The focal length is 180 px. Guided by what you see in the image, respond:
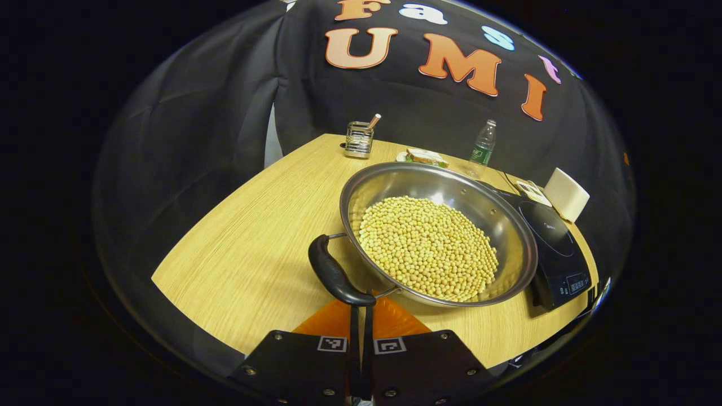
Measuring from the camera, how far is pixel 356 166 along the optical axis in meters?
0.44

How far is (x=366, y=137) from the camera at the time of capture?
1.474ft

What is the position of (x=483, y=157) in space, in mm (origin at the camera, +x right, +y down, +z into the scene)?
(379, -172, 445)

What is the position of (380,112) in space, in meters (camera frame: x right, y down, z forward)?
(0.086, -0.460, 0.675)

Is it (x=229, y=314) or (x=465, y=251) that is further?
(x=465, y=251)

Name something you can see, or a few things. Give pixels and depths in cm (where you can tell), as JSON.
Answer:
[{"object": "table", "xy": [236, 248], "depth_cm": 19.7}, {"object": "pot", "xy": [507, 225], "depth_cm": 23.5}, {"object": "cooktop", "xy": [555, 248]}]

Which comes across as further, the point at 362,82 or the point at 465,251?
the point at 362,82

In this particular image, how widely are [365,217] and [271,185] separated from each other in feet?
0.68

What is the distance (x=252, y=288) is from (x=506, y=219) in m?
0.40

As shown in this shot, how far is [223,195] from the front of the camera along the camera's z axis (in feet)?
1.84

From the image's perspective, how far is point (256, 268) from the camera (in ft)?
0.60

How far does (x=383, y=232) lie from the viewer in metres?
0.25

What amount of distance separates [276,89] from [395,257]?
2.875 feet

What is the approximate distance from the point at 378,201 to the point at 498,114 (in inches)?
29.19

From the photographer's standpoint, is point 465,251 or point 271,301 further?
point 465,251

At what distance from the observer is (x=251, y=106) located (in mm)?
522

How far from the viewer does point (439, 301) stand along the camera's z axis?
0.360 ft

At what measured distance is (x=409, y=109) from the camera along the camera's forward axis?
63.0 cm
